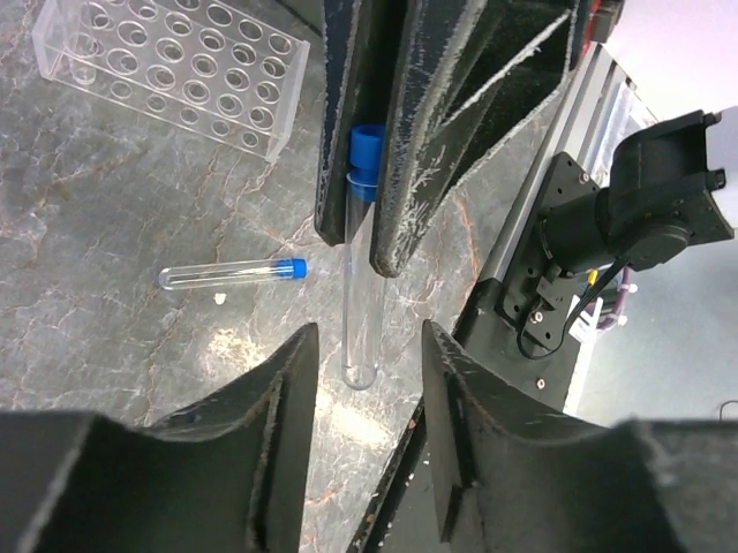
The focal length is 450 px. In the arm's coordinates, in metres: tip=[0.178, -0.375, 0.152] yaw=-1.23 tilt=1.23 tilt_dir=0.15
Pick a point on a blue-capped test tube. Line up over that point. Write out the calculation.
Blue-capped test tube: pixel (272, 270)
Where the gripper would land: (370, 334)
Error right in the picture ≈ 0.001 m
Error up in the picture ≈ 0.062 m
Picture right, in the arm's axes = (cos(yaw), sin(yaw)) = (cos(-1.23), sin(-1.23)) = (0.334, -0.942)
Picture up, in the arm's axes = (-sin(yaw), cos(yaw)) = (0.942, 0.334)
Move = error right · picture right + error up · picture up = 0.001 · (0.334, -0.942) + 0.062 · (0.942, 0.334) = (0.059, 0.020) m
New position = tip + move = (0.178, -0.375) + (0.059, 0.020) = (0.237, -0.355) m
Distance to move = √(0.059² + 0.020²) = 0.062 m
Lined up before the move (within 0.02 m)? 0.062 ≥ 0.02, so no
